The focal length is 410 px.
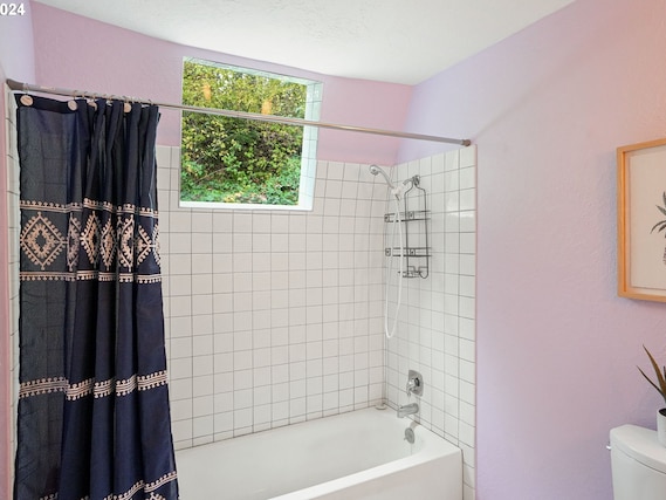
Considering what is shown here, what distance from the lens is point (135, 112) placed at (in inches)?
59.8

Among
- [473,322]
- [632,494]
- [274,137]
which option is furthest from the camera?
[274,137]

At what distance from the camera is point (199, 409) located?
2.45 m

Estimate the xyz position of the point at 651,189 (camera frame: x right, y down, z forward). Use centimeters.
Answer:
(113, -22, 143)

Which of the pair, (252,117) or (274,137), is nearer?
(252,117)

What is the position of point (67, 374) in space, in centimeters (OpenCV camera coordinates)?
(-92, 43, 147)

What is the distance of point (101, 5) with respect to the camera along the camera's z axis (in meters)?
1.79

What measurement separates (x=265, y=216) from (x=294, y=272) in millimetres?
410

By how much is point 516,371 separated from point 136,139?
194 centimetres

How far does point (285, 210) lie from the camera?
2.66 meters

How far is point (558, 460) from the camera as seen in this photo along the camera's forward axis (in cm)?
176

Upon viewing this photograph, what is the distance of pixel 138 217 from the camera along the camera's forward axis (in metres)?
1.49

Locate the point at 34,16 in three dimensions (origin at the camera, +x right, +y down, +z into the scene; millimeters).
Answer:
(-1284, -1004, 1823)

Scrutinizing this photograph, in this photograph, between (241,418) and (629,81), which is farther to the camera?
(241,418)

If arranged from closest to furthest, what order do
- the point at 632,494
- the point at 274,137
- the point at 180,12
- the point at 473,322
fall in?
the point at 632,494 → the point at 180,12 → the point at 473,322 → the point at 274,137

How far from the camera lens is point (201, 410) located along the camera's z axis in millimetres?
2459

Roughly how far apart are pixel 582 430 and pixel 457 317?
31.9 inches

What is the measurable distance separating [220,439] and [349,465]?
33.2 inches

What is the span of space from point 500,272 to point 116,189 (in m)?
1.74

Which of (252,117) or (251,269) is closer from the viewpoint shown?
(252,117)

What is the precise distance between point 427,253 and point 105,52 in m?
2.00

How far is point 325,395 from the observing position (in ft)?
9.25

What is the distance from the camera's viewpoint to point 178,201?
7.76 feet
